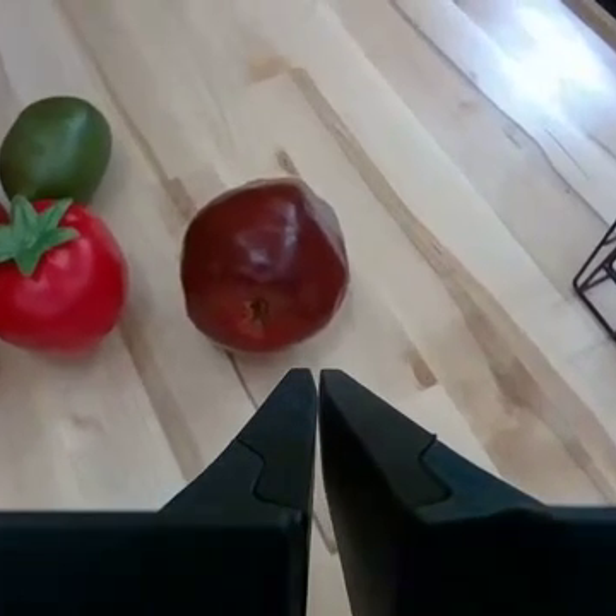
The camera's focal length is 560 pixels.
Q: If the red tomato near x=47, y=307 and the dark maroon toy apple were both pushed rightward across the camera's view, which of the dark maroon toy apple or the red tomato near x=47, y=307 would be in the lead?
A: The dark maroon toy apple
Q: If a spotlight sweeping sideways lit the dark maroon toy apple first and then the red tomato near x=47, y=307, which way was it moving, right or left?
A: Left
